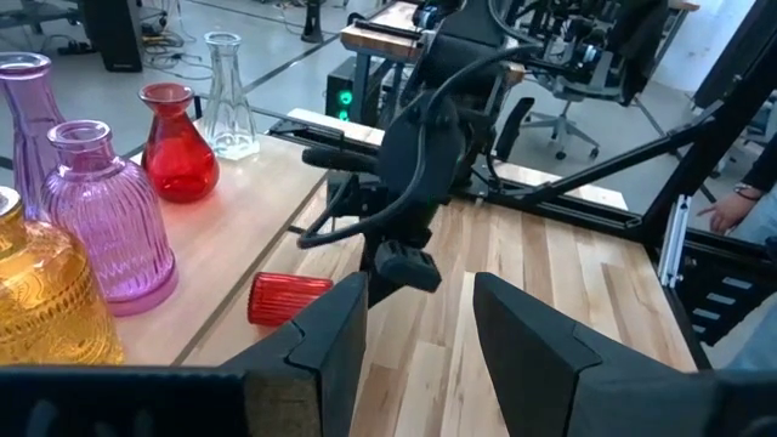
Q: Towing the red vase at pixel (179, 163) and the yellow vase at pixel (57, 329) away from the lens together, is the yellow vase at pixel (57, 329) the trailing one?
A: yes
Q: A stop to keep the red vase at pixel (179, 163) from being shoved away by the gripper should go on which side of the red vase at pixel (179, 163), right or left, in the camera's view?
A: left
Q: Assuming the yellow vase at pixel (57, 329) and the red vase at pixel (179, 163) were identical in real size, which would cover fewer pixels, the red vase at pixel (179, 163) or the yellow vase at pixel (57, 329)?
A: the red vase
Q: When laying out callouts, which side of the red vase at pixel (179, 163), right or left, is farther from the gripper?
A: left
